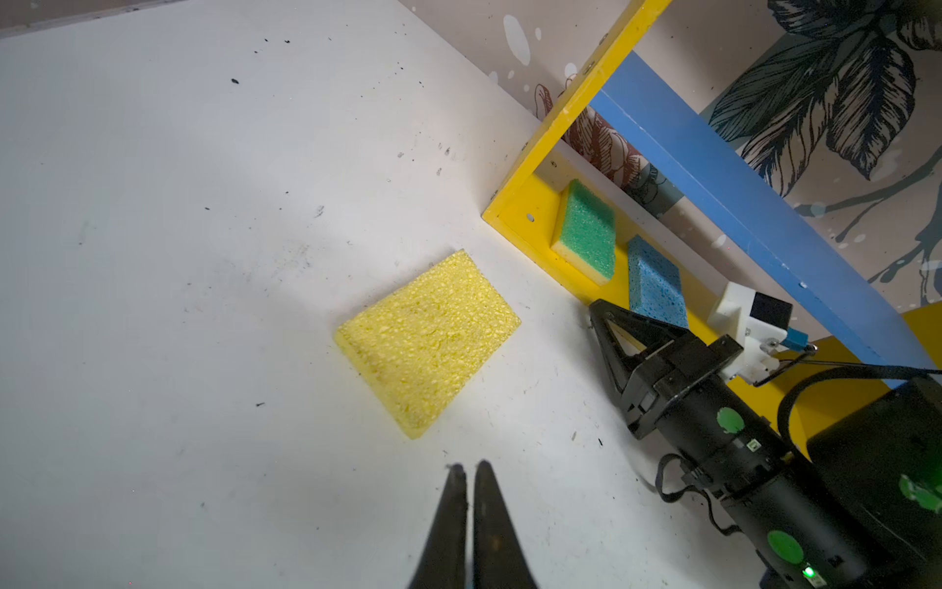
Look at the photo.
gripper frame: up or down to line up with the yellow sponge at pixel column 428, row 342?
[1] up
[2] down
[2] down
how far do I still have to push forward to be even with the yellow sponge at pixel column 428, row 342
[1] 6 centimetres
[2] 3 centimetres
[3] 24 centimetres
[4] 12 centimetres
[4] 12 centimetres
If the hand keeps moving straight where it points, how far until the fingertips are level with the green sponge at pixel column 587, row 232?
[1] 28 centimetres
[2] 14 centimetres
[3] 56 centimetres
[1] 28 centimetres
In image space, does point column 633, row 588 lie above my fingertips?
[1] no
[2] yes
[1] no
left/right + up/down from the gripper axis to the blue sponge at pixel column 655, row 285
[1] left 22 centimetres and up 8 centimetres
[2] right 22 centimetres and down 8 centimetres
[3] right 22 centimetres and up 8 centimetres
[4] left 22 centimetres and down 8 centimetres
[2] right 22 centimetres and down 8 centimetres
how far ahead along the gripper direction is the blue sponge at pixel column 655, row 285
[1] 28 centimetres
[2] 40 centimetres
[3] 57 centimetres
[1] 28 centimetres
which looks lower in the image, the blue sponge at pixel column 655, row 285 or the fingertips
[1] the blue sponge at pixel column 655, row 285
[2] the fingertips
[2] the fingertips
